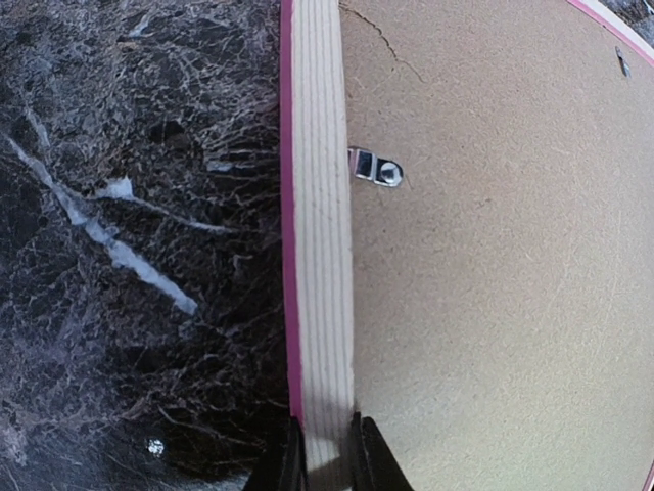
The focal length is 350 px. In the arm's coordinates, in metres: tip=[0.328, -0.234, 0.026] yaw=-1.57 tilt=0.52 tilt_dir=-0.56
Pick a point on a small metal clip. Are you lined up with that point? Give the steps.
Small metal clip: at (384, 173)
Spot straight below the gripper: (314, 414)
Error right in the image ≈ 0.020 m
Error up in the image ≈ 0.076 m
Image right, in the arm's axes = (cos(yaw), sin(yaw)) = (cos(-1.57), sin(-1.57)) = (0.001, -1.000)
Image up, in the arm's axes = (-sin(yaw), cos(yaw)) = (1.000, 0.001)
Move = error right × image right + error up × image up = 0.020 × (0.001, -1.000) + 0.076 × (1.000, 0.001) = (0.076, -0.020) m
New position = tip + move = (0.328, -0.234) + (0.076, -0.020) = (0.404, -0.254) m
Length of the move = √(0.076² + (-0.020)²) = 0.079 m
Lined up (within 0.02 m)? 0.079 ≥ 0.02, so no
